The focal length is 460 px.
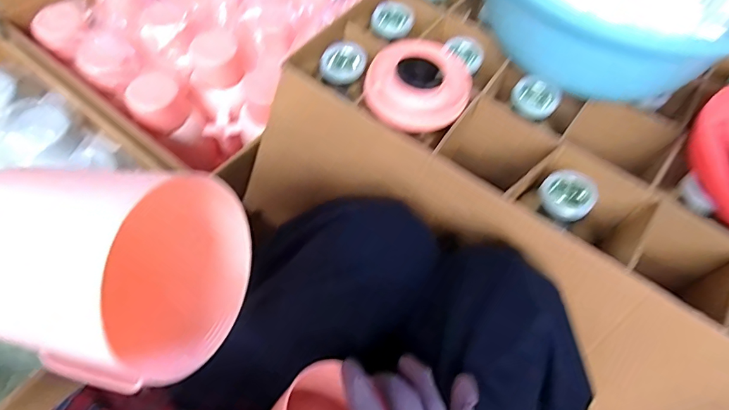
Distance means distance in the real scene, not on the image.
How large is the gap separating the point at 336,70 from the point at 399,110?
10.2cm

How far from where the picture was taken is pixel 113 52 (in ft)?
2.486

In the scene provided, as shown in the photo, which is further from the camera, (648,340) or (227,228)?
(648,340)

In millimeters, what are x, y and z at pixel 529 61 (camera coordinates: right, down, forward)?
(218, -190, 609)

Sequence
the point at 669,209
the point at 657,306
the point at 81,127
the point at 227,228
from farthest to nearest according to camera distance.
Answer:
1. the point at 81,127
2. the point at 669,209
3. the point at 657,306
4. the point at 227,228

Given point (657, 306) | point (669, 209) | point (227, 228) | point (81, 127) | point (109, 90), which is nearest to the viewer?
point (227, 228)

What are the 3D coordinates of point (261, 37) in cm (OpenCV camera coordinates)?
(-18.3, -29.6, 81.6)

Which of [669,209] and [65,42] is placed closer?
[669,209]

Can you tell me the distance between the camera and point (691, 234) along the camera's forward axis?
0.545 m

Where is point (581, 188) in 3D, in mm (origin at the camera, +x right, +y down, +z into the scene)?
(245, -18, 522)

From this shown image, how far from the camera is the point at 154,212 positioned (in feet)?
0.975

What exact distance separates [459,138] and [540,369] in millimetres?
347

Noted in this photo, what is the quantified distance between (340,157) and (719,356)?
1.507 feet

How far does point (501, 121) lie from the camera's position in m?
0.635

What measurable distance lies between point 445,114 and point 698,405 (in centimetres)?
40.8

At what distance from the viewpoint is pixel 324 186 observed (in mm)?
636

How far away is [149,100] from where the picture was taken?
2.359ft

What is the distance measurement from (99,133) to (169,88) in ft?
0.408

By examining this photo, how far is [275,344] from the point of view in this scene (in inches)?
15.76

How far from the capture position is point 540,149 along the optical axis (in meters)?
0.615

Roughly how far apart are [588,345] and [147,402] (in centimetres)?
44.9

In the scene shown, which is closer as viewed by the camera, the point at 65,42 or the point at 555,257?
the point at 555,257

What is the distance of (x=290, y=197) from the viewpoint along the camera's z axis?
659 mm
